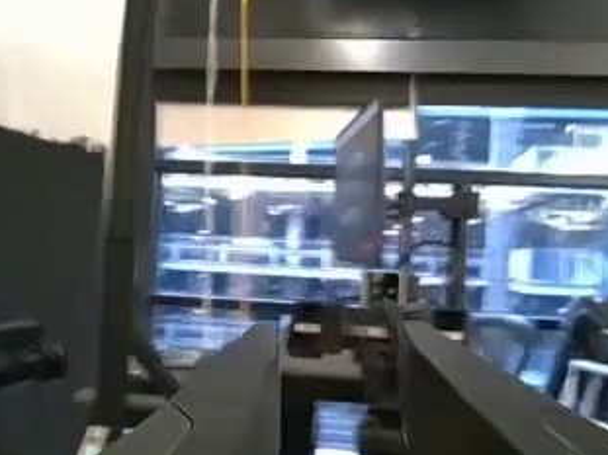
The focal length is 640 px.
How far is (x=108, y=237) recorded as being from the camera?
0.81 m

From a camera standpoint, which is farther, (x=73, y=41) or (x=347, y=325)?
(x=73, y=41)

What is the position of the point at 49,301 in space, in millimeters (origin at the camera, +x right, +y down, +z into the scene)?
(-1350, 395, 3312)

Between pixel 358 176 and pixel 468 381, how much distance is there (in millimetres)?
1298

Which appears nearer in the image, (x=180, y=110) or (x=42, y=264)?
(x=42, y=264)

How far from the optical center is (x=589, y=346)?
10.248 ft

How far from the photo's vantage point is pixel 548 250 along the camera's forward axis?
3.64 metres

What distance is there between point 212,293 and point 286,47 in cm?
149.8

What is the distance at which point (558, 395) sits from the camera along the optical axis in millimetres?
3411

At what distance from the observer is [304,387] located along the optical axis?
1113mm

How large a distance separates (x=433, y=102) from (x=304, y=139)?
774 mm

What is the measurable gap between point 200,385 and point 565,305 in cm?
385.7

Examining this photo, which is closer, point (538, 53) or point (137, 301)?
point (137, 301)

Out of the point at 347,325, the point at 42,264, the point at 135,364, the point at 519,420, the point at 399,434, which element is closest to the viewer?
the point at 519,420

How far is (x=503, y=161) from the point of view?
366.4cm

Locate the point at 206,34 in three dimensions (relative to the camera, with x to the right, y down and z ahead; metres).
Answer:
(-0.576, -1.135, 3.723)

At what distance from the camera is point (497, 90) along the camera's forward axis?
3650 mm

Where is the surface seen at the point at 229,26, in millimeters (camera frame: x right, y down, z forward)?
(-438, -1179, 3723)

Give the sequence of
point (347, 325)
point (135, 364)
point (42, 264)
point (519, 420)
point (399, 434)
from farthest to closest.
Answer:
point (42, 264) > point (135, 364) > point (399, 434) > point (347, 325) > point (519, 420)

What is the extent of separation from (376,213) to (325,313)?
0.62 metres

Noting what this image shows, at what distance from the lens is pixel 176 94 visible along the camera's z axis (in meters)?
3.79

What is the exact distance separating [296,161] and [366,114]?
243.1 cm

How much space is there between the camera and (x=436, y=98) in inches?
145.38
